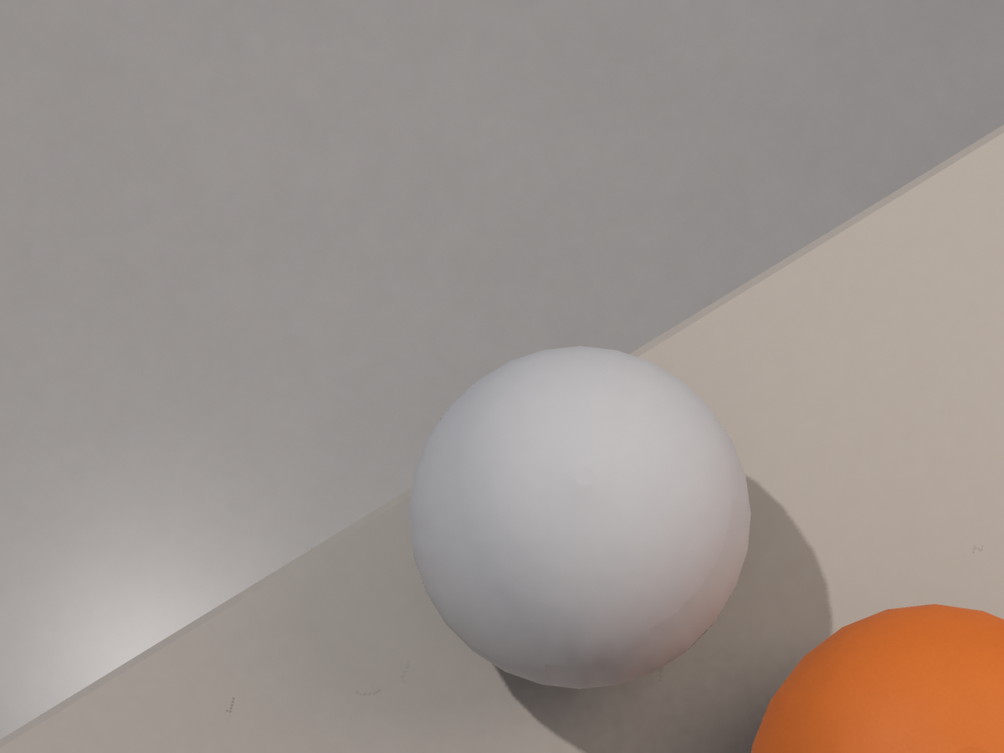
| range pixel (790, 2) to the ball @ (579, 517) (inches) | 38.5 |
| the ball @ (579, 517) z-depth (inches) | 15.5 |
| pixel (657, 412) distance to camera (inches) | 15.9 |
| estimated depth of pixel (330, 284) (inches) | 50.1 |
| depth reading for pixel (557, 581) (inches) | 15.5 |
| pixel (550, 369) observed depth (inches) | 16.2 |
